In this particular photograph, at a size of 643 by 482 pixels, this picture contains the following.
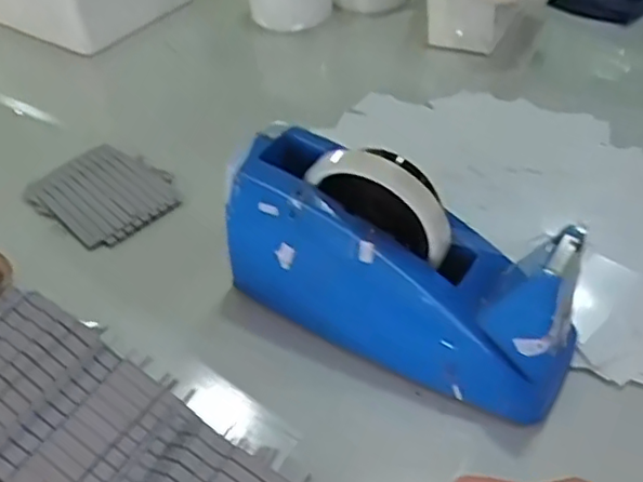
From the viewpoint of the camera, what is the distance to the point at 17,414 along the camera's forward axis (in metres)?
0.33

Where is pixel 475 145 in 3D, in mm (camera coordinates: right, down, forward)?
(126, -78, 552)

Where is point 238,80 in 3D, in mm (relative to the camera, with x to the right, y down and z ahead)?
(-90, -175, 738)

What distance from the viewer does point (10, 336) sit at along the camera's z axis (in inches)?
13.63

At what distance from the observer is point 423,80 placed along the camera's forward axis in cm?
64.2

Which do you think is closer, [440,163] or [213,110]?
[440,163]

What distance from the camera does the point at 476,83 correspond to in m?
0.63

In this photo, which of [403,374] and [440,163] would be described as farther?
[440,163]

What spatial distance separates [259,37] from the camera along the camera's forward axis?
0.72 metres

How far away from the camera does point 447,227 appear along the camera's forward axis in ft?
1.18

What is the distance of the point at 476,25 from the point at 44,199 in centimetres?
41.5

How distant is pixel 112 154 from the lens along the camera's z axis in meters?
0.57

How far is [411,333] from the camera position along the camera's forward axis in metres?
0.38

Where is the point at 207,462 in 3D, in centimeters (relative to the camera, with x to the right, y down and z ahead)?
(-5.7, 11.1, 33.8)

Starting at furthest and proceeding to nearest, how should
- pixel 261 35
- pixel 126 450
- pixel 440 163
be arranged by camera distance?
pixel 261 35 > pixel 440 163 > pixel 126 450

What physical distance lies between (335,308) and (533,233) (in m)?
0.17

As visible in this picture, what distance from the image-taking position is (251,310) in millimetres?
443

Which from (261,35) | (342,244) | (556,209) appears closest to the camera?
(342,244)

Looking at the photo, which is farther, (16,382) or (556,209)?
(556,209)

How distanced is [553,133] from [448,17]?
0.17m

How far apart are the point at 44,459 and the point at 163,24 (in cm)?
50.9

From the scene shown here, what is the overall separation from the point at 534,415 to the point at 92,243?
325 mm

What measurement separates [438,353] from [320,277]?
81mm
